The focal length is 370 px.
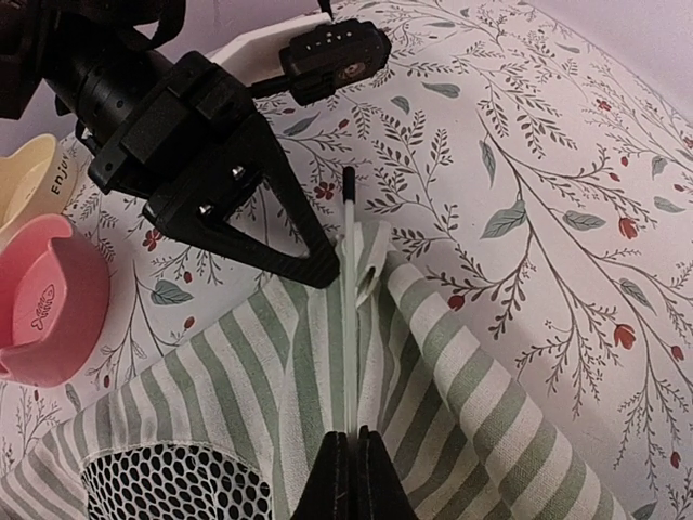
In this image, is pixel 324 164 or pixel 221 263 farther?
pixel 324 164

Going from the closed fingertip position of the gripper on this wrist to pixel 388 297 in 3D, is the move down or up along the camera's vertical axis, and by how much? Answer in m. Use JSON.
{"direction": "up", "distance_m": 0.035}

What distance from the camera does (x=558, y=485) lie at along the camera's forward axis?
0.337 feet

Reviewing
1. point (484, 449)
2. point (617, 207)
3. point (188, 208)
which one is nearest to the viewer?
point (484, 449)

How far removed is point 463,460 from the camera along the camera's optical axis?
0.134 m

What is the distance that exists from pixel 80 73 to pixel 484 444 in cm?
24.5

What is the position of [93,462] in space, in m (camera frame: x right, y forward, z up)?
(-0.142, 0.150, -0.114)

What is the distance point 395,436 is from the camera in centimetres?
14.2

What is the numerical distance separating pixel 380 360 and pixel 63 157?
1.112 ft

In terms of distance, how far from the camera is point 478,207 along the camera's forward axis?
21.3 centimetres

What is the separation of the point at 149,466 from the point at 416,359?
147 millimetres

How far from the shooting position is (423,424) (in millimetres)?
143

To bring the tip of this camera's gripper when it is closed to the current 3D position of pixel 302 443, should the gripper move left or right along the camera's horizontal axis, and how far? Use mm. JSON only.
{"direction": "left", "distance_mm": 20}

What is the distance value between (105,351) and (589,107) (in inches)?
15.98

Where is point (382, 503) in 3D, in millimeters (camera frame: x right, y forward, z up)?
(7, 60, -47)

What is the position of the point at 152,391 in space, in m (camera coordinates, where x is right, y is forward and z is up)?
(-0.105, 0.170, -0.072)

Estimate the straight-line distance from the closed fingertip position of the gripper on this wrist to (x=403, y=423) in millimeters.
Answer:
57

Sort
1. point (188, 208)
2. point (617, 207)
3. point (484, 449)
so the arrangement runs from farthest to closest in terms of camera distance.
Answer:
point (617, 207)
point (188, 208)
point (484, 449)

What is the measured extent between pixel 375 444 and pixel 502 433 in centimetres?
6.6

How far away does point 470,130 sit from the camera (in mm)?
243

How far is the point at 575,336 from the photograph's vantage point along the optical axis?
0.552ft

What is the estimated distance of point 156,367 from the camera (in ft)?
0.581

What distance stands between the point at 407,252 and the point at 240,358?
10.6 cm

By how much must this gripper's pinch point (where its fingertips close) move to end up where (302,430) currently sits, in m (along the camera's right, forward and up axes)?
(-0.020, 0.045, -0.018)

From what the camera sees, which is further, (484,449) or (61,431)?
(61,431)

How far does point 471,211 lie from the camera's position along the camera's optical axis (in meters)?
0.212

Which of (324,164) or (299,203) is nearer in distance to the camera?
(299,203)
